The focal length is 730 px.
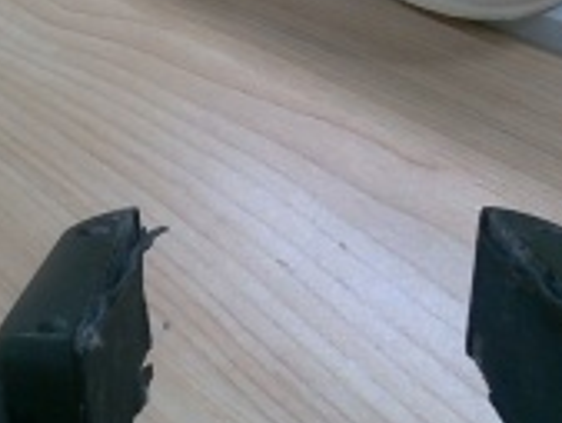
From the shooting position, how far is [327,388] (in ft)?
0.600

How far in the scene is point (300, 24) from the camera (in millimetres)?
249

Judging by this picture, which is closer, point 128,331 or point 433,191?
point 128,331

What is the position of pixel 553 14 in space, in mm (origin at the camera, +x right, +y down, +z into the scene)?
(77, -56, 209)

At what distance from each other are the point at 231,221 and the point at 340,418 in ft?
0.221

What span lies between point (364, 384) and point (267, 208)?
0.061m

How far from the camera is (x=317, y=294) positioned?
196mm

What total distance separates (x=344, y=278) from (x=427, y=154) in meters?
0.044

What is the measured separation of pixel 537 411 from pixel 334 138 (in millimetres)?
144

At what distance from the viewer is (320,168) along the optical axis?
8.54 inches

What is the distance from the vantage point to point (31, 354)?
0.070 metres

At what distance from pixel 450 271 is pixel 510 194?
2.8 cm

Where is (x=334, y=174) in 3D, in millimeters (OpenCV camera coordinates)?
(15, -11, 214)

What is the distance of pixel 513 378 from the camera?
0.091m

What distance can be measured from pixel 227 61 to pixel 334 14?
0.129 feet

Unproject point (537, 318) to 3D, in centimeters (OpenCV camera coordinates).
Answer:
(2.9, 1.2, 8.4)

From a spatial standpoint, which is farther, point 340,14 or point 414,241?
point 340,14

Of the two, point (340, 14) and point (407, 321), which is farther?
point (340, 14)

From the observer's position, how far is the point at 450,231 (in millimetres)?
196

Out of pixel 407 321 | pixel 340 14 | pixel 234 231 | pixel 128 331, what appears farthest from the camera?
pixel 340 14

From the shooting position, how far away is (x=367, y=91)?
0.227 metres

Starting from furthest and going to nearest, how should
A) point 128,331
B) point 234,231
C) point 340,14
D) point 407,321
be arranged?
point 340,14
point 234,231
point 407,321
point 128,331

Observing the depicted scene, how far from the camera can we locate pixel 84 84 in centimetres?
26.1
